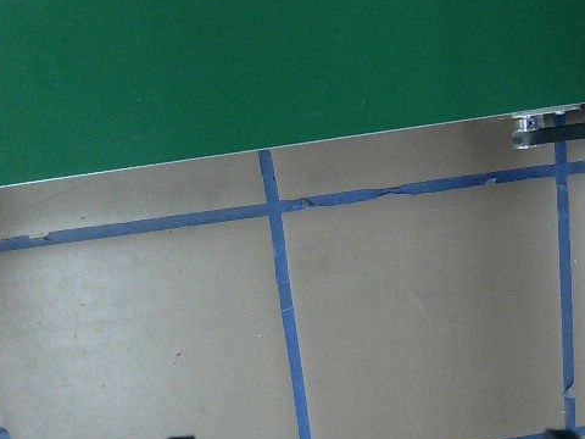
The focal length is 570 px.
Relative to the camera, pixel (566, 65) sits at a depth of thirty-seven centimetres.
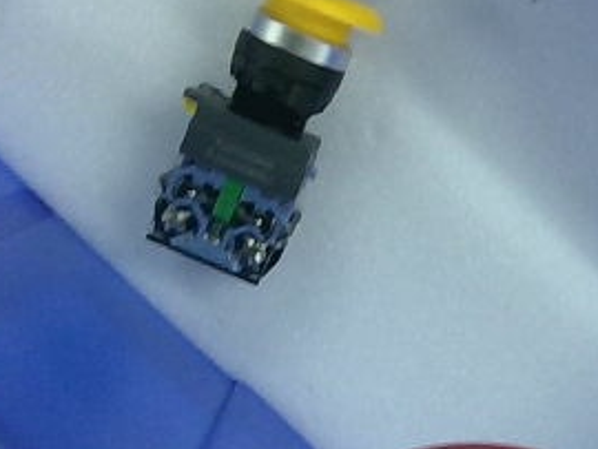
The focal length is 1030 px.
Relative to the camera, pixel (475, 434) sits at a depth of thirty centimetres.
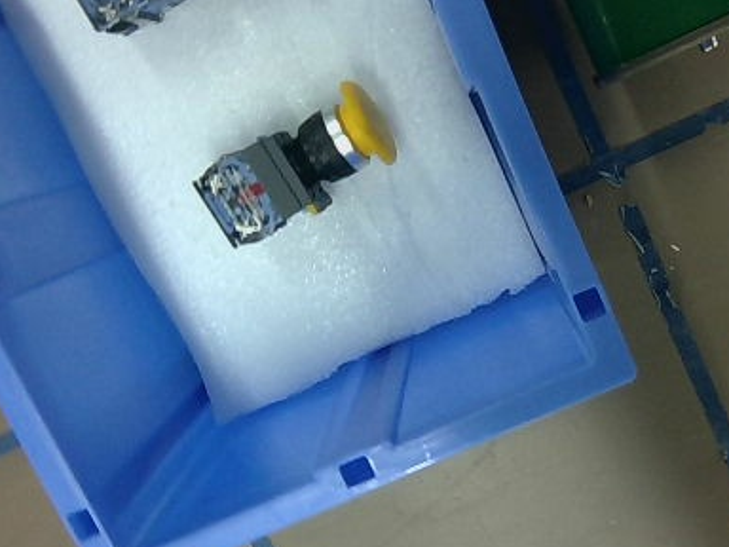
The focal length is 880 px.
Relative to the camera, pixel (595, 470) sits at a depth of forty-four centimetres.
